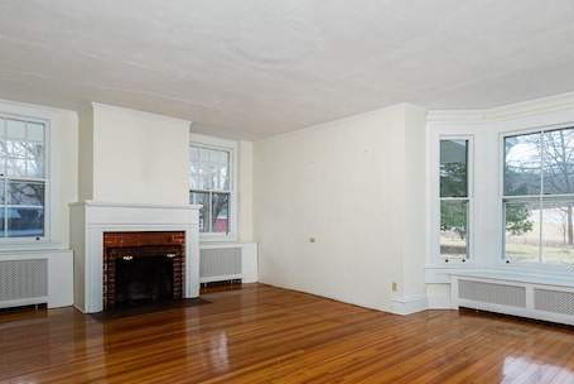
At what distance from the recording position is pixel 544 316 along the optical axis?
407cm

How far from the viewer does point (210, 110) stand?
5.40 m

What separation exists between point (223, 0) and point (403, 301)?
375 centimetres

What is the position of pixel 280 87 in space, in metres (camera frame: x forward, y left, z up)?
(4.40, 0.05, 1.14)

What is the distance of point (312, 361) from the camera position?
3.17 metres

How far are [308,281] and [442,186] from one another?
2.49 meters

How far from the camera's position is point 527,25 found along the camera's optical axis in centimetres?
286

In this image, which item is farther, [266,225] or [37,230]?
[266,225]

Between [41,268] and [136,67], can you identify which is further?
[41,268]

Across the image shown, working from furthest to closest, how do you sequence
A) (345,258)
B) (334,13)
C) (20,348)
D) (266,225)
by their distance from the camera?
(266,225)
(345,258)
(20,348)
(334,13)

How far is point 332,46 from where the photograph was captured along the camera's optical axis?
3324mm

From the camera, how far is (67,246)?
561 centimetres

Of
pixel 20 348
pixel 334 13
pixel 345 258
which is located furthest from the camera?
pixel 345 258

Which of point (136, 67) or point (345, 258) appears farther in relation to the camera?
point (345, 258)

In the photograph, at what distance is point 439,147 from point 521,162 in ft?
3.42

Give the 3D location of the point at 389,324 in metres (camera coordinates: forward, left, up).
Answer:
(4.24, -1.16, -1.49)

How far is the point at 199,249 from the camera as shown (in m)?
6.40

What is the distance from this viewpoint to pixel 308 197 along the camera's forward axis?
618cm

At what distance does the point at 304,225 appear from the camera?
623cm

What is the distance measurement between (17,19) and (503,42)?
3.77 metres

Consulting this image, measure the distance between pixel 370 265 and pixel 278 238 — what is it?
208 cm

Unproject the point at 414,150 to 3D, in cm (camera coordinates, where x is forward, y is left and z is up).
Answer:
(496, -167, 53)

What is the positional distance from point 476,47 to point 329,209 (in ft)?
10.1
